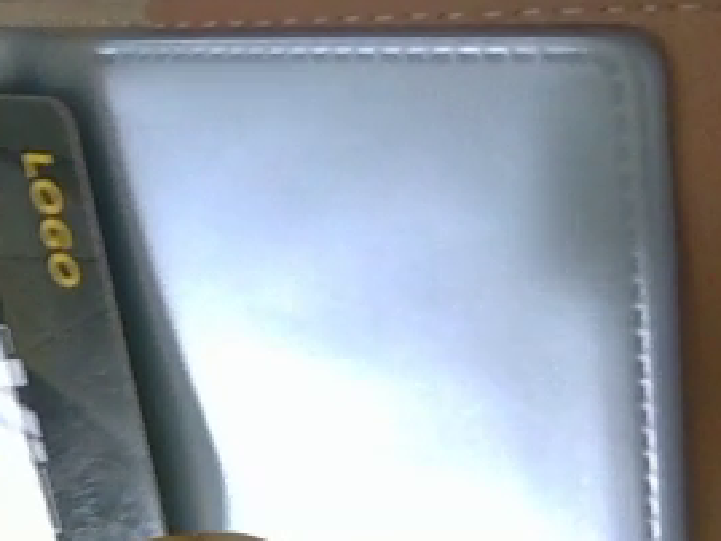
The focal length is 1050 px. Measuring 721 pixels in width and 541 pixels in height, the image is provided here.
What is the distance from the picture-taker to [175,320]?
0.114 metres

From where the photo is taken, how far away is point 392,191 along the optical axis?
0.094 meters

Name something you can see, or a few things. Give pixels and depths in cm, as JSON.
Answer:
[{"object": "card holder", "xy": [422, 269], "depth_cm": 9.7}]

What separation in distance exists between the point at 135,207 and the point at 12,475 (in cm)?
5.3

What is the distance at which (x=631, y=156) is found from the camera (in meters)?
0.083

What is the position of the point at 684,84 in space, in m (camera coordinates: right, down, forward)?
(0.023, -0.014, 0.080)

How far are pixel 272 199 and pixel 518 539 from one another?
0.040 m

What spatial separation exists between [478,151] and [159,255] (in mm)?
39

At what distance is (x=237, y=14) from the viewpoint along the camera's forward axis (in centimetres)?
9.6

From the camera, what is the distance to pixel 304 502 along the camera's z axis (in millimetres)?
118

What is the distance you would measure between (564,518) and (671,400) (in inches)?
0.68

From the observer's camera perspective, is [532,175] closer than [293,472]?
Yes

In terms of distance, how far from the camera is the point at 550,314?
3.65 inches

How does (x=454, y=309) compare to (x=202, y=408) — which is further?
(x=202, y=408)

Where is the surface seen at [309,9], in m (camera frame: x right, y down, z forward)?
(-0.005, -0.023, 0.092)

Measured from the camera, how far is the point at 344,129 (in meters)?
0.094

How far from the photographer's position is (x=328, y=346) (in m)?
0.106
